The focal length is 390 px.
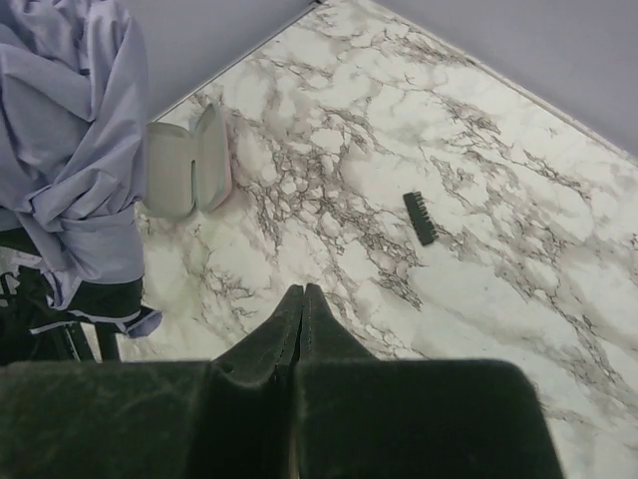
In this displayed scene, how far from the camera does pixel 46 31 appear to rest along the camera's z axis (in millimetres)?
125

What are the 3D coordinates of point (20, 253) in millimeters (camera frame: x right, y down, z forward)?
(-137, 6, 176)

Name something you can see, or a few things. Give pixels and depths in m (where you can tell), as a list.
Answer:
- clear plastic box (190,164)
- fabric (70,149): 0.138 m

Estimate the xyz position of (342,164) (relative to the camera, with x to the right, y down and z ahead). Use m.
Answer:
(0.031, -0.114, 0.579)

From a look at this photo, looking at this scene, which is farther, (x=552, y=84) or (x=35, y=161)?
(x=552, y=84)

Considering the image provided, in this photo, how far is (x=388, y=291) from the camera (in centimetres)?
48.6

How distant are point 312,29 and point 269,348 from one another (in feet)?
2.473

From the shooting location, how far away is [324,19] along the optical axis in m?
0.722

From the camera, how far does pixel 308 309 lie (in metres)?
0.115

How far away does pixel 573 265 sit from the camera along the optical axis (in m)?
0.453

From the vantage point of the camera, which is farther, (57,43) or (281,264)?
(281,264)

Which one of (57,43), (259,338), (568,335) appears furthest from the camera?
(568,335)

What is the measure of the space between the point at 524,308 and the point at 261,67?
1.897 ft

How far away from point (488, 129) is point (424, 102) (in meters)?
0.106

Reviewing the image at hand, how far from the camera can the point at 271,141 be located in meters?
0.626

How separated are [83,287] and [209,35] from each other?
26.46 inches

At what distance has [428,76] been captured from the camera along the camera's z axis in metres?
0.615

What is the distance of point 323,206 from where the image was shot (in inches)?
21.90
